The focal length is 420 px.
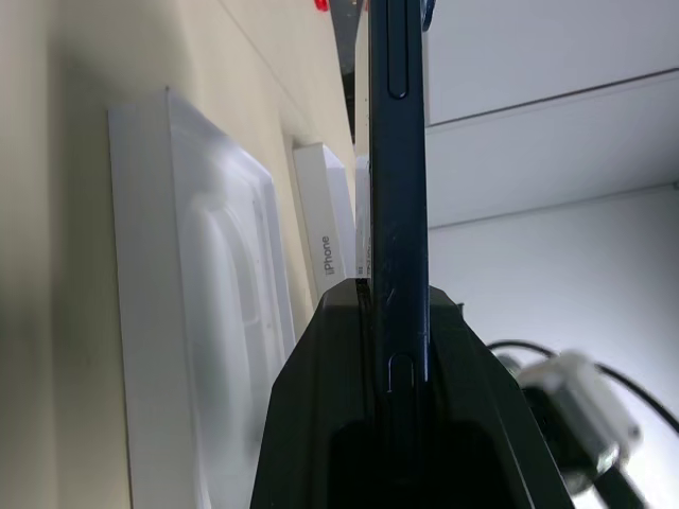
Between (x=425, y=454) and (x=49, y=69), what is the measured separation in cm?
14.5

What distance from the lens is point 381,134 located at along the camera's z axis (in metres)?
0.068

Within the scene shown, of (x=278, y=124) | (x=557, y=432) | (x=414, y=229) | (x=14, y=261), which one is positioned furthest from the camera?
(x=278, y=124)

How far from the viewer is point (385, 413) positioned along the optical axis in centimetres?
6.1

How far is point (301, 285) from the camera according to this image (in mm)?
329

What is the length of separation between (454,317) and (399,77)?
0.042 meters

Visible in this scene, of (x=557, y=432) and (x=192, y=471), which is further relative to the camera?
(x=557, y=432)

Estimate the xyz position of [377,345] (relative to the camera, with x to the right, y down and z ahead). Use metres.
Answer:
(0.006, 0.013, 0.063)

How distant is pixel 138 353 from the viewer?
0.126 m

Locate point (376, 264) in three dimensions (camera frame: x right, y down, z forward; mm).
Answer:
(6, 1, 64)

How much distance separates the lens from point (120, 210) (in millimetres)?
134

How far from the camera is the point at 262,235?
0.229 meters

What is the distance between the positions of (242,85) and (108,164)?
16.5 centimetres

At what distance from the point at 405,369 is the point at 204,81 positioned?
0.213 meters

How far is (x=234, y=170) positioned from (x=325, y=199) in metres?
0.149

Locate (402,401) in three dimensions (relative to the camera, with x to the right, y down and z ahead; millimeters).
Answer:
(9, 21, 61)

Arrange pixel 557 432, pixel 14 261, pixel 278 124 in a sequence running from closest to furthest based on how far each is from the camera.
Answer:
1. pixel 14 261
2. pixel 557 432
3. pixel 278 124

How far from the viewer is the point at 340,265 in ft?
1.186

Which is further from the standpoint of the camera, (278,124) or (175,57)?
(278,124)

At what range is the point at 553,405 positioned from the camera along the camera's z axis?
183mm

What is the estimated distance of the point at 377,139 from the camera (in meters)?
0.068

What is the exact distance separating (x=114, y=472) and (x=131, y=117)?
112mm

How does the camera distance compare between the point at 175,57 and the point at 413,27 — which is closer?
the point at 413,27
